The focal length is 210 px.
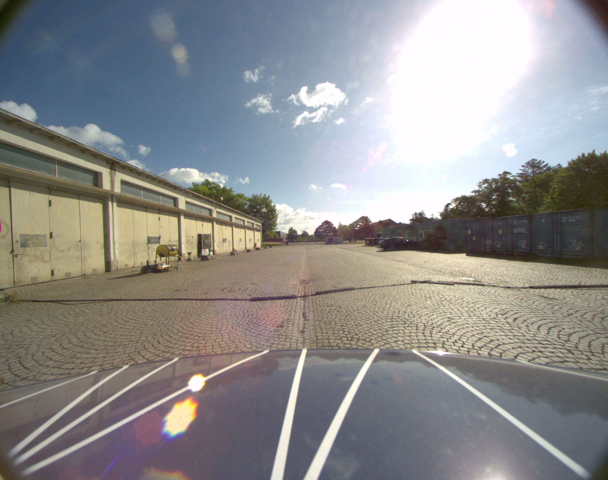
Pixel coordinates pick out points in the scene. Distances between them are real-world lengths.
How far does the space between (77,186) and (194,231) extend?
9874 mm

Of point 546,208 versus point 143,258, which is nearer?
point 143,258

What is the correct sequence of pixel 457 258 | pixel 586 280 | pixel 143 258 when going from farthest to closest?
pixel 457 258, pixel 143 258, pixel 586 280

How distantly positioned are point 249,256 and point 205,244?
13.8 feet

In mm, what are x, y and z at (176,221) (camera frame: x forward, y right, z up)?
(16128, -9681, 1552)

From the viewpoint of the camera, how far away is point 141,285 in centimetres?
805

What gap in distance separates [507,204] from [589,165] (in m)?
12.2

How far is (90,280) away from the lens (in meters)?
9.28

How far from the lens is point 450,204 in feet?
156

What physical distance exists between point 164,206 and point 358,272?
44.8 ft

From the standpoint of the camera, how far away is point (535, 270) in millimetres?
9022

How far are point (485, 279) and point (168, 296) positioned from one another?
11.3m

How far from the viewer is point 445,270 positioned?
414 inches

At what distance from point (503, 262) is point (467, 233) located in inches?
263

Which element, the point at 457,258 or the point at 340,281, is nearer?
the point at 340,281

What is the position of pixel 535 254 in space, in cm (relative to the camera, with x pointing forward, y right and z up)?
(1253, 1353, -72)

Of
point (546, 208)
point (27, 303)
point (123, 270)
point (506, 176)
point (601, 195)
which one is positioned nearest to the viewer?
point (27, 303)

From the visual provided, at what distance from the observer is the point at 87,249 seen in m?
9.51

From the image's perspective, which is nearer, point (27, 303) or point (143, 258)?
point (27, 303)

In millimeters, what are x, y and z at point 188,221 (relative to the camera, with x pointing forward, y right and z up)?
(17653, -9691, 1763)

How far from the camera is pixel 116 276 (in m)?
10.2

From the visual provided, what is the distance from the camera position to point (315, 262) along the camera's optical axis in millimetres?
15272

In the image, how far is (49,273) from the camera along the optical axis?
811cm
